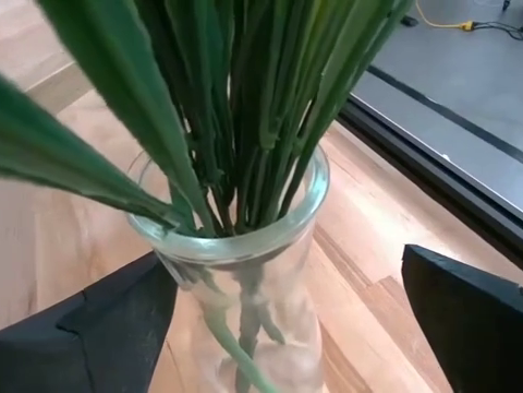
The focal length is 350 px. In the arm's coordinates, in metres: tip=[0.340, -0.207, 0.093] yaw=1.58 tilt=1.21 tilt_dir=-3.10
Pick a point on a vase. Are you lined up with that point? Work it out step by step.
Vase: pixel (279, 367)
Where the gripper would land if it went straight down: (296, 256)
Gap right in the image ≈ -0.010 m
Gap up in the image ≈ 0.006 m (measured in the arm's xy plane; from this camera angle, the point appears below the landing spot)
Image right, in the arm's axes = (cos(yaw), sin(yaw)) = (cos(1.58), sin(1.58)) = (-0.009, 1.000)
Image up, in the arm's axes = (-sin(yaw), cos(yaw)) = (-1.000, -0.009)
Move = gap right × image right + gap up × image up = -0.010 × (-0.009, 1.000) + 0.006 × (-1.000, -0.009) = (-0.006, -0.010) m
Target = tip + move = (0.340, -0.207) + (-0.006, -0.010) = (0.334, -0.217) m
Length of the move = √((-0.006)² + (-0.010)²) = 0.012 m
Lined up (within 0.02 m)? 0.012 < 0.02, so yes
